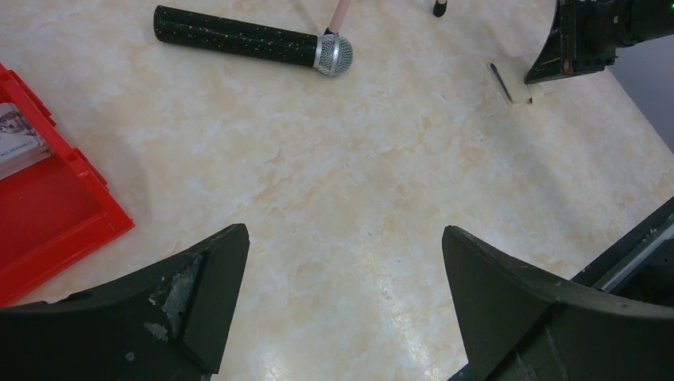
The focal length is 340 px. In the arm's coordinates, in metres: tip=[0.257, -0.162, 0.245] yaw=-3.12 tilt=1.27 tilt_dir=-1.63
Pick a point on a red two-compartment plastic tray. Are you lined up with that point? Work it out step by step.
Red two-compartment plastic tray: at (63, 217)
Spot straight below the gripper: (287, 291)
Error right in the picture ≈ -0.216 m
Error up in the picture ≈ 0.060 m
Picture right, in the arm's axes = (cos(yaw), sin(yaw)) = (cos(-3.12), sin(-3.12)) = (-1.000, -0.022)
Picture up, in the arm's axes = (-sin(yaw), cos(yaw)) = (0.022, -1.000)
Move = error right * picture right + error up * picture up = -0.216 * (-1.000, -0.022) + 0.060 * (0.022, -1.000) = (0.217, -0.055) m
New position = tip + move = (0.257, -0.162) + (0.217, -0.055) = (0.474, -0.217) m
Length of the move = sqrt(0.217^2 + (-0.055)^2) = 0.224 m
Lined up (within 0.02 m)? 0.224 >= 0.02, so no
